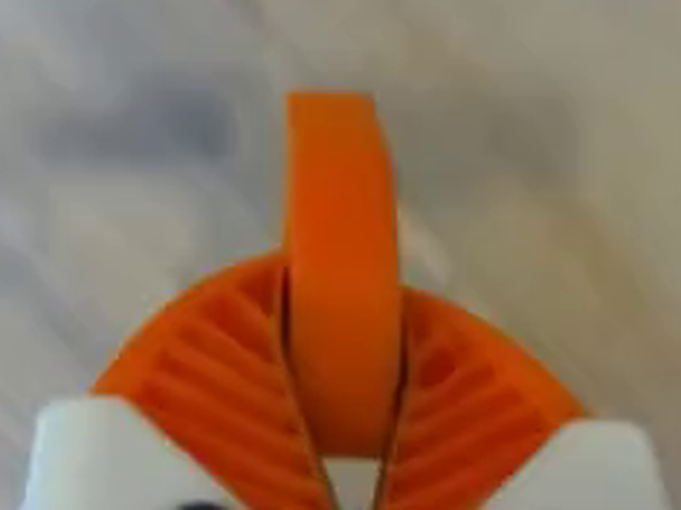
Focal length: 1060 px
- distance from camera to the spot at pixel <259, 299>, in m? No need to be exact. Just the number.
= 0.18
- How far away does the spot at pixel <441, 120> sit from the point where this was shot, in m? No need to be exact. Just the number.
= 0.35
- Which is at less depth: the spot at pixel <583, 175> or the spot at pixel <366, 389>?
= spot at pixel <366, 389>
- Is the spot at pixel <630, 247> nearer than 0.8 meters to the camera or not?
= yes
